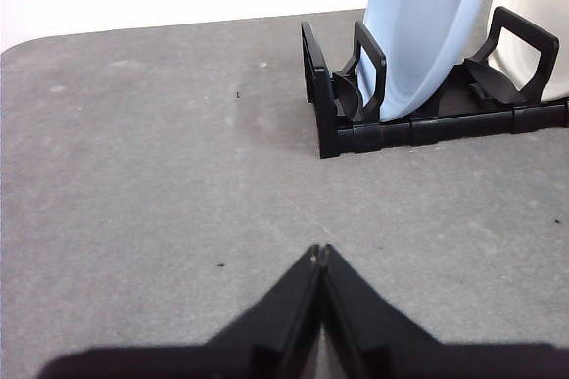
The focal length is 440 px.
If I push the yellow plate at (568,12) from its left side, will it move away from the centre or toward the centre of the photo?
(a) away from the centre (b) toward the centre
Answer:
a
Would cropping away the right half of this picture keep the part of the blue plate at (431,22) in view?
(a) no (b) yes
Answer:
a
If arms enter from the left and right edges of the photo and the nearer arm always does the grasp, should the left arm take the yellow plate at (568,12)?
(a) yes (b) no
Answer:
b
